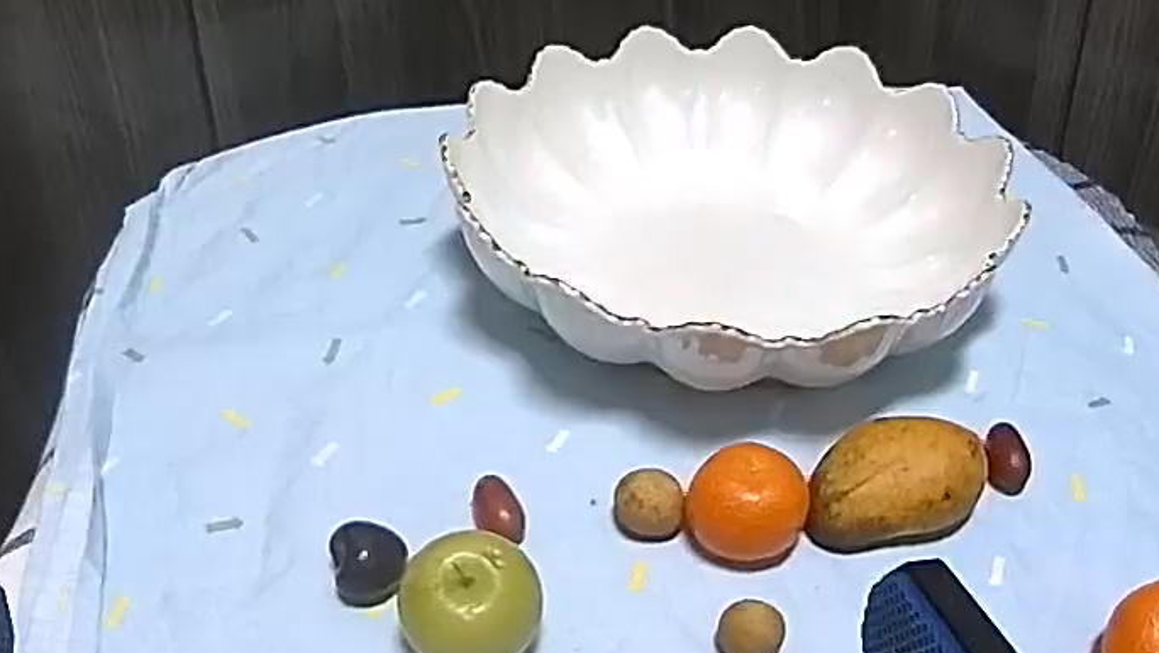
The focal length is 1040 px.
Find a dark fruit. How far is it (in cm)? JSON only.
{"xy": [368, 560], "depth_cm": 36.2}
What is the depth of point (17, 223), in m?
0.647
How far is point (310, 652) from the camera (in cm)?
34.9
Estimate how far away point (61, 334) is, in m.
0.703
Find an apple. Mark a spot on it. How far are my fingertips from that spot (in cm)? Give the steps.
Where the fingertips would meet: at (435, 540), depth ~ 13.1 cm
Apple: at (471, 591), depth ~ 32.4 cm
Ahead = object depth - fingertip depth = 32.4 - 13.1 = 19.3 cm
Right of the fingertips ~ 1.1 cm
Down from the fingertips ~ 6.9 cm
Total distance = sqrt(ahead**2 + right**2 + down**2) = sqrt(19.3**2 + 1.1**2 + 6.9**2) = 20.5 cm
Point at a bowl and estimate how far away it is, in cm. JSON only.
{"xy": [726, 216], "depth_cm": 55.9}
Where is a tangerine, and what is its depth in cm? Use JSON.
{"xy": [746, 507], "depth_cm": 35.7}
